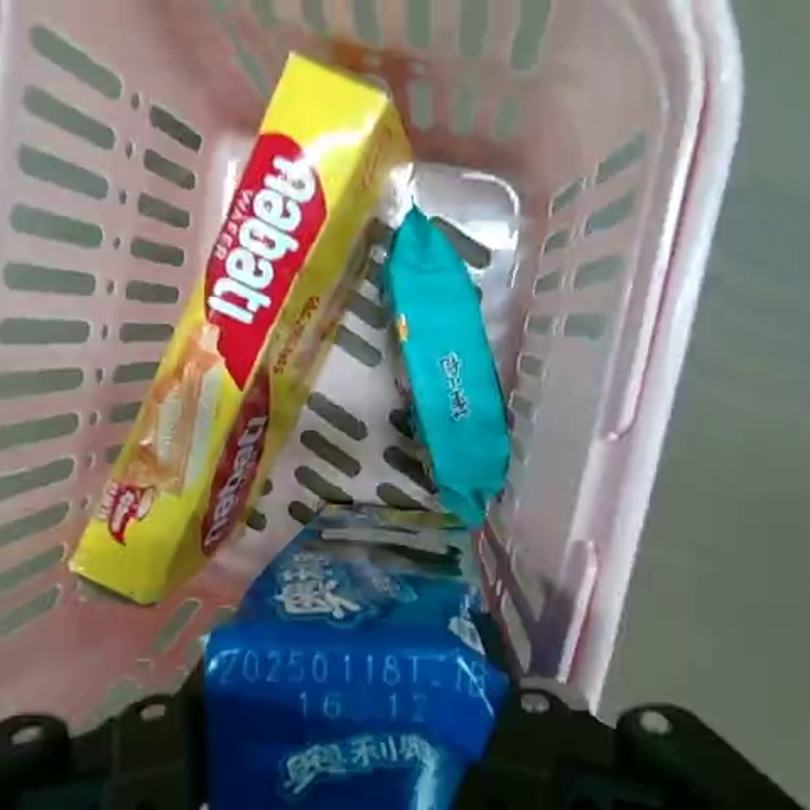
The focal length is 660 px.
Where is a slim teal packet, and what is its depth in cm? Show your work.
Pixel: (431, 296)
Opposite edges: (410, 210), (485, 518)
Size in the image = sqrt((485 - 410)^2 + (518 - 210)^2) = 317 px
True size ≈ 13.2 cm
Depth = focal length * true size / size in the image = 660 * 13.2 / 317 = 27.5 cm
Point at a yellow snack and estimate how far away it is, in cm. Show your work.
Pixel: (252, 338)
Opposite edges: (137, 599), (360, 84)
Size in the image = sqrt((360 - 137)^2 + (599 - 84)^2) = 561 px
True size ≈ 19.4 cm
Depth = focal length * true size / size in the image = 660 * 19.4 / 561 = 22.8 cm
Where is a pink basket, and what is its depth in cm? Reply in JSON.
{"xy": [75, 134], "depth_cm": 20.5}
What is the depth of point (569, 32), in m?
0.182
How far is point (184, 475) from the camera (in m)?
0.228
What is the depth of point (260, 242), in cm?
21.3
